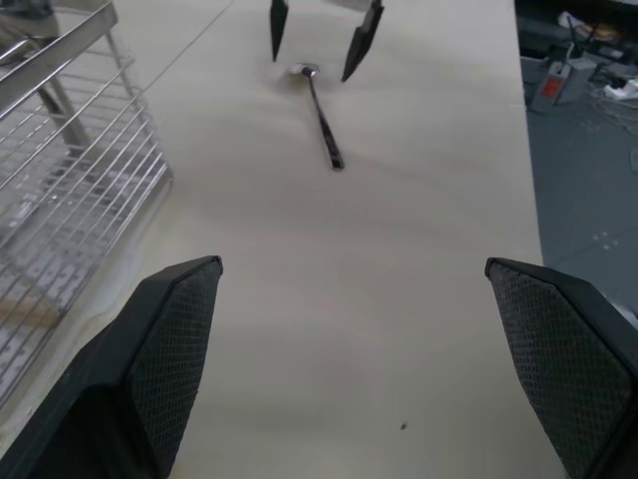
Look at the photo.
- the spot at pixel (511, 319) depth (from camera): 0.092 m.
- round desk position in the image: No round desk in this image.
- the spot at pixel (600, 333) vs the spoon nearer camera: The spot at pixel (600, 333).
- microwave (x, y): Not found.
